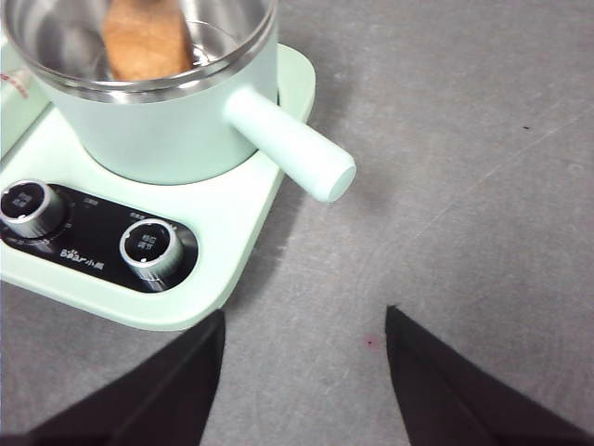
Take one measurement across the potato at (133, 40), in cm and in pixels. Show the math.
Physical size ≈ 4.9 cm
Edges: (104, 40), (188, 40)
Apparent size = 188 - 104 = 84 px
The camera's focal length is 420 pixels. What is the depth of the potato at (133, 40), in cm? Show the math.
Distance from the camera = focal length × physical size / apparent size = 420 × 4.9 / 84 = 24.5 cm
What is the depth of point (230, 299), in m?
0.316
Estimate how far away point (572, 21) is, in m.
0.495
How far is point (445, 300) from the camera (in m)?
0.321
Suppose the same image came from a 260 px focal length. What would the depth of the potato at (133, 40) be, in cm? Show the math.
Distance from the camera = focal length × physical size / apparent size = 260 × 4.9 / 84 = 15.2 cm
